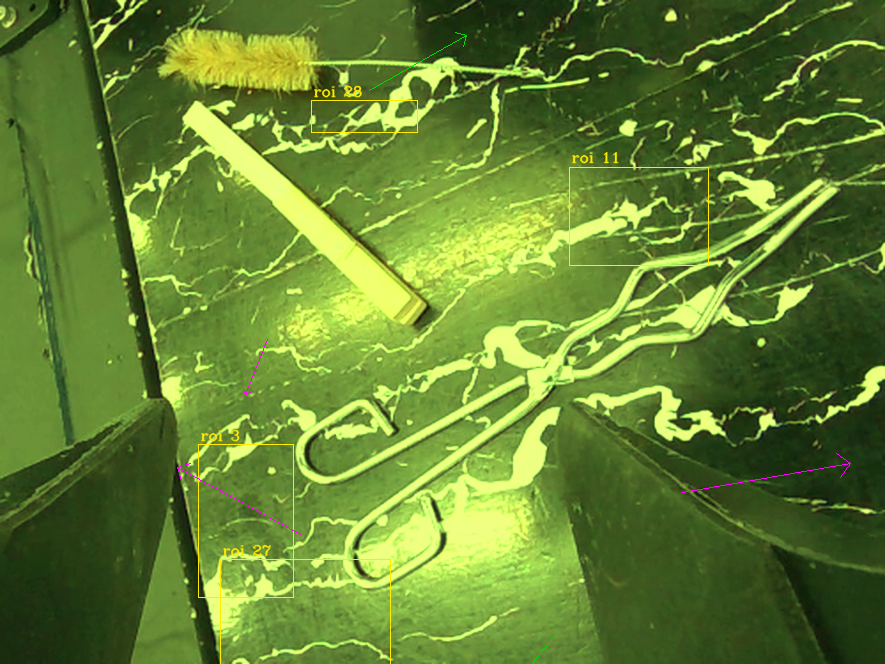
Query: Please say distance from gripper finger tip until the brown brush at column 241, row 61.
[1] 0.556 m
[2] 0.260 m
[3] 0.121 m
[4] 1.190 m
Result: [2] 0.260 m
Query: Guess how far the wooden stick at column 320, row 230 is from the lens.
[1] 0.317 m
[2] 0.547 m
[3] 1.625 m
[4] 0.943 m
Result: [1] 0.317 m
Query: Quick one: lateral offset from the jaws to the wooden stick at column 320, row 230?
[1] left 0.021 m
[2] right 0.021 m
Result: [1] left 0.021 m
